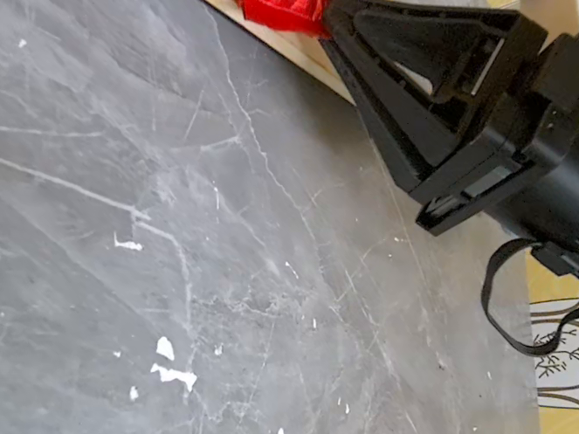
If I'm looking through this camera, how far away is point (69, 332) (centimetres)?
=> About 18.2 cm
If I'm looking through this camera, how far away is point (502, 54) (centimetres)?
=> About 25.1 cm
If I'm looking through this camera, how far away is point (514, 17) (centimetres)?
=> About 25.5 cm
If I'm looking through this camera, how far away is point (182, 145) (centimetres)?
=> About 24.6 cm
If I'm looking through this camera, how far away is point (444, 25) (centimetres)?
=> About 26.2 cm
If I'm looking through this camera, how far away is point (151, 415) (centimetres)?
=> About 20.4 cm
